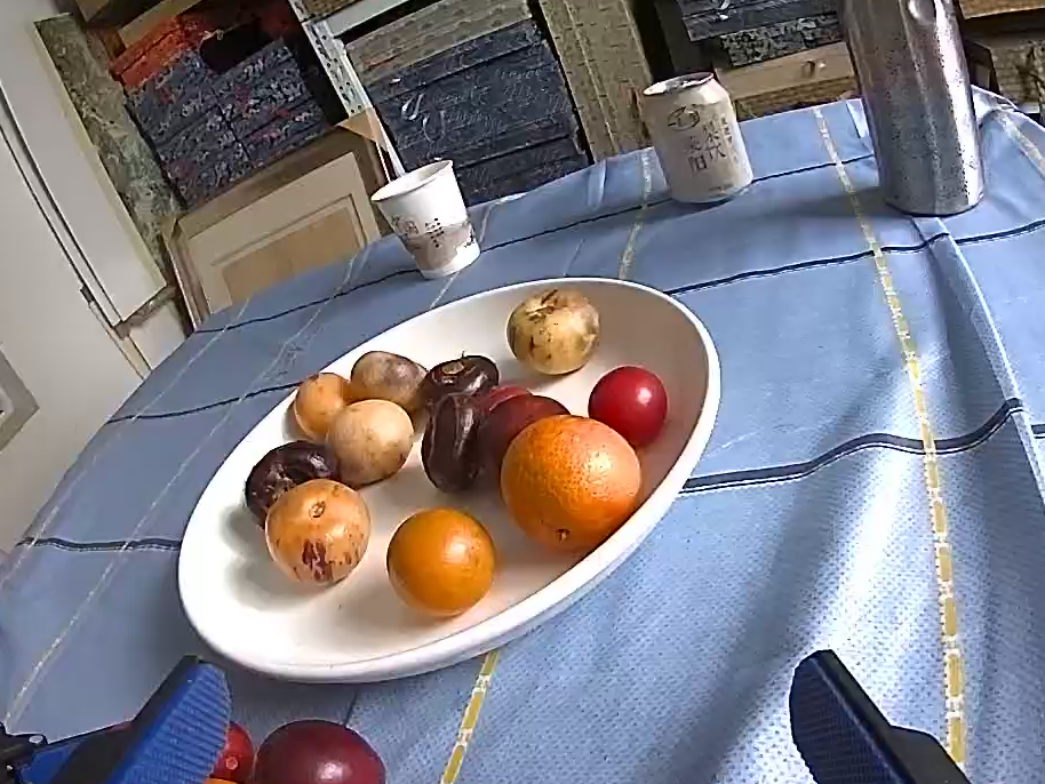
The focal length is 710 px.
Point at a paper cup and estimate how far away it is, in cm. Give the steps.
Location: (422, 201)
Opposite edges: (400, 237), (464, 206)
Size in pixels = √((464 - 400)² + (237 - 206)²) = 71 px
Actual size ≈ 5.7 cm
Distance from the camera = focal length · actual size / size in pixels = 710 · 5.7 / 71 = 57.0 cm
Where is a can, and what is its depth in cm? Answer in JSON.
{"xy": [688, 113], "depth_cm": 42.8}
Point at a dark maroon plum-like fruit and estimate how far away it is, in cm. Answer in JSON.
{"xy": [320, 780], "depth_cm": 18.6}
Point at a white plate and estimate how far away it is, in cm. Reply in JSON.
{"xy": [338, 634], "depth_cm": 26.3}
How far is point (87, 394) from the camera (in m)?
1.399
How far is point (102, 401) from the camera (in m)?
1.432
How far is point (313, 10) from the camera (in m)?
1.191
